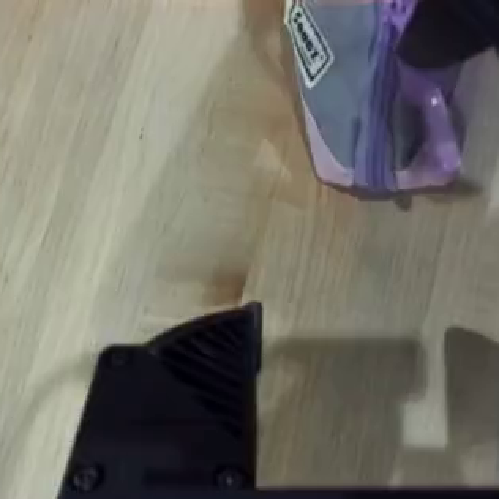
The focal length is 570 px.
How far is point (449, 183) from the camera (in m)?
0.299
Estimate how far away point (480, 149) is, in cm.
30.3
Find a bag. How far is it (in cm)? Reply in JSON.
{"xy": [381, 136], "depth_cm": 25.1}
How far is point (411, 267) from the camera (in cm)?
29.2
